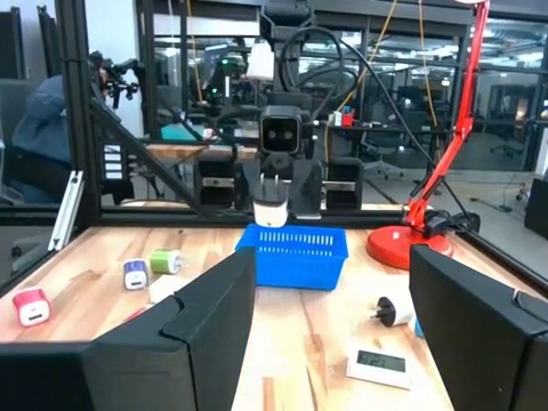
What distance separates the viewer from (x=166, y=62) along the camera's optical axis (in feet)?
11.772

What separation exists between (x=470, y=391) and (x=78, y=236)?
0.720m

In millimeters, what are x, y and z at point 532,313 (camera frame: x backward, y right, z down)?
(-62, 46, 19)

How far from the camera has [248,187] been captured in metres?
0.389

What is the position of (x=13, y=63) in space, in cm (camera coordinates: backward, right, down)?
(-309.8, -206.5, -113.2)

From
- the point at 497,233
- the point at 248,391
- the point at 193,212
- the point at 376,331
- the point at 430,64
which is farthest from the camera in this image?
the point at 430,64

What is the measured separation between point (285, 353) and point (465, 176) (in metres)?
5.135

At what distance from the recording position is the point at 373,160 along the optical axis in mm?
4695

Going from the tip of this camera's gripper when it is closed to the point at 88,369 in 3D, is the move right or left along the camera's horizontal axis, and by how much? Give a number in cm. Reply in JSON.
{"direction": "left", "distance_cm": 3.8}

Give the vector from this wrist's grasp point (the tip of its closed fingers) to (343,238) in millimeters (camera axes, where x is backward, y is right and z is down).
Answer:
(-451, 86, 32)

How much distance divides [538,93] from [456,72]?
1209 mm

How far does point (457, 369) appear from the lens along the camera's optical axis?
0.078 metres

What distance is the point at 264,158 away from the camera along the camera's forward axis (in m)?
0.411

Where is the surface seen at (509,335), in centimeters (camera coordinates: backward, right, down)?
(-6.0, 4.0, 2.2)

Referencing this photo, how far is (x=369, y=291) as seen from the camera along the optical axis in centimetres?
51.3

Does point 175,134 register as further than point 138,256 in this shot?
Yes

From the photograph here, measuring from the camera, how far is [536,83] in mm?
4573

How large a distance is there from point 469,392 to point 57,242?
68.2 centimetres

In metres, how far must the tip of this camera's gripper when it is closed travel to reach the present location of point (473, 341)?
0.043

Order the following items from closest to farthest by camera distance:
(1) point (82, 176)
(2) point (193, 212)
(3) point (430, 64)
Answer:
1. (1) point (82, 176)
2. (2) point (193, 212)
3. (3) point (430, 64)

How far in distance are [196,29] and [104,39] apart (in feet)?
2.745

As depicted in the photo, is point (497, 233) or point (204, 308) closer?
point (204, 308)

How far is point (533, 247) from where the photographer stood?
2730mm

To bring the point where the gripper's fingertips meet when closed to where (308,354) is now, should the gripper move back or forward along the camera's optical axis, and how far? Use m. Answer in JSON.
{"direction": "forward", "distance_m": 0.279}

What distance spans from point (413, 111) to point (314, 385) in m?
4.730

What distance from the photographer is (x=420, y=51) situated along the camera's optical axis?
443.8 centimetres

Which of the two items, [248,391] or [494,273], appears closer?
[248,391]
